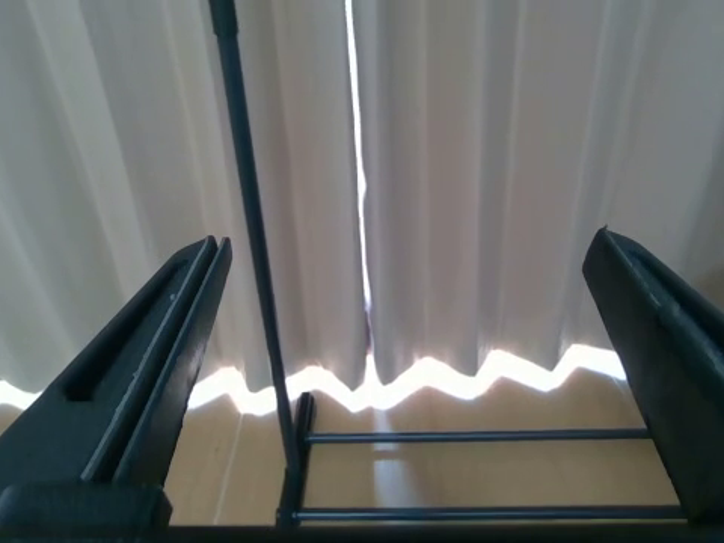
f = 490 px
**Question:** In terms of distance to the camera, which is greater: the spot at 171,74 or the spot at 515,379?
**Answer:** the spot at 515,379

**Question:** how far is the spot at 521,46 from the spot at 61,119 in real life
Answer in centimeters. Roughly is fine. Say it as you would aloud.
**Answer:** seventy-nine centimetres

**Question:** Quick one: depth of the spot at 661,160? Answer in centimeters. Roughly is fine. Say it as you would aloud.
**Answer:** eighty-four centimetres

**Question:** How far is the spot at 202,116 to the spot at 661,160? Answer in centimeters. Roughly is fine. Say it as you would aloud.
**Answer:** seventy-nine centimetres

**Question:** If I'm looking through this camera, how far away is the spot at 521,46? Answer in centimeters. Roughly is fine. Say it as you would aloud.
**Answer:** seventy-seven centimetres

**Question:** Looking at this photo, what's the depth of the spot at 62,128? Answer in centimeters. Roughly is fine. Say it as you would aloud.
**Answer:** eighty-seven centimetres

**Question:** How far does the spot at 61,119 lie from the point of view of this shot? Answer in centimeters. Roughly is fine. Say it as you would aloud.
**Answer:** eighty-seven centimetres

